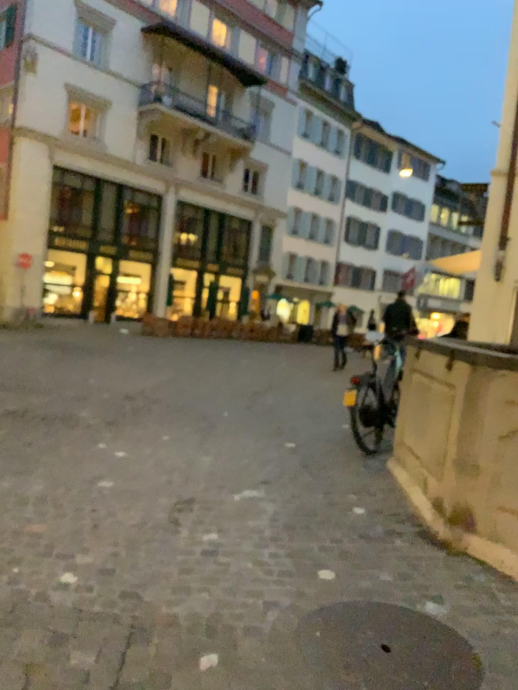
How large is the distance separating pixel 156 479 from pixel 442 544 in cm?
191

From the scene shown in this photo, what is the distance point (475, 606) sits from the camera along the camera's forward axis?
2.62 meters

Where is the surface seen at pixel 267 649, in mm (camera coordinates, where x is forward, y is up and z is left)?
(2223, -1195, -35)

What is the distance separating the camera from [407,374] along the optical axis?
14.4 ft

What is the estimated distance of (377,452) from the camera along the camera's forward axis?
16.2 feet

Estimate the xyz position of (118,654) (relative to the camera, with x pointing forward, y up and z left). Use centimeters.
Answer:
(213, -117, 51)

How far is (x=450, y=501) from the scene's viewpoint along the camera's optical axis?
3.39 m

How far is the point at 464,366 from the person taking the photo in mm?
3344

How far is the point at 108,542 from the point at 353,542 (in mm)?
1329

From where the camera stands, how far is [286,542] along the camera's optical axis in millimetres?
3184

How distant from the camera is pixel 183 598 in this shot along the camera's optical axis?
254cm

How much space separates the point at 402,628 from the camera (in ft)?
7.93

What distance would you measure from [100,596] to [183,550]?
1.92 feet

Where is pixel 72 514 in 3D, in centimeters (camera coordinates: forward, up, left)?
(329, -101, 105)

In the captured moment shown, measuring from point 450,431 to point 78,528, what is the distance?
2.19 metres

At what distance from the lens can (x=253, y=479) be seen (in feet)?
13.8
